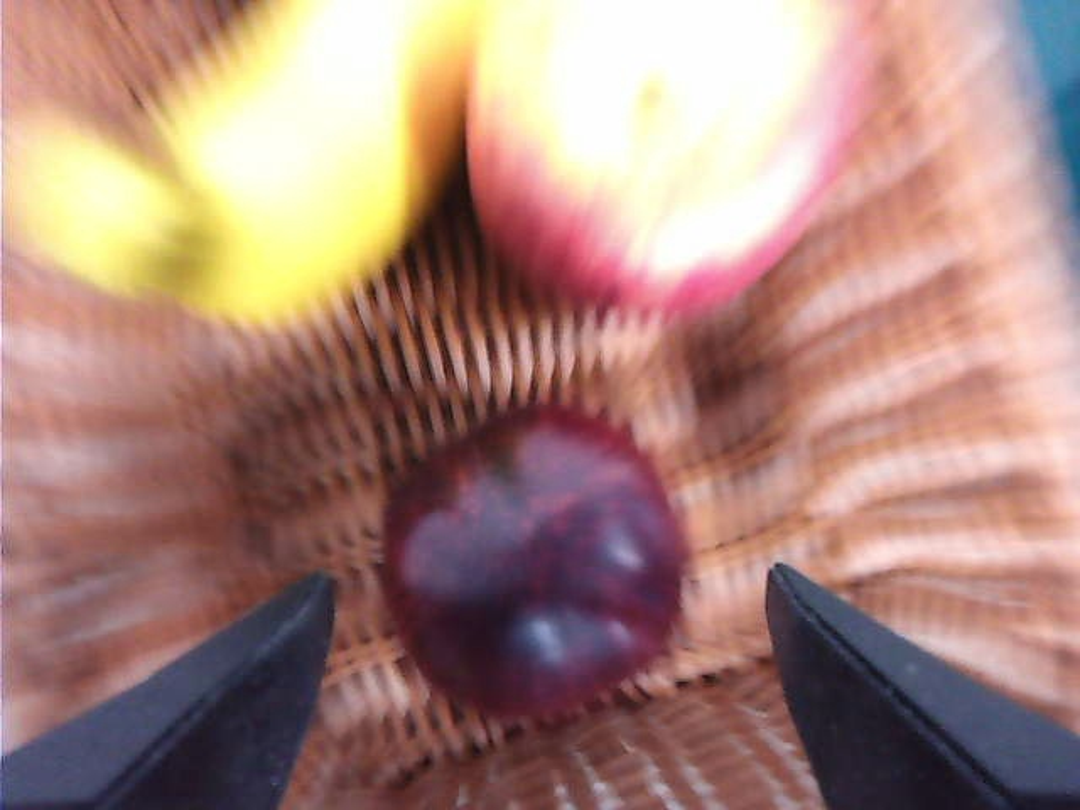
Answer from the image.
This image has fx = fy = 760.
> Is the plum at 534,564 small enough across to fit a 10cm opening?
Yep
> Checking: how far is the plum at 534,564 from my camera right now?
132mm
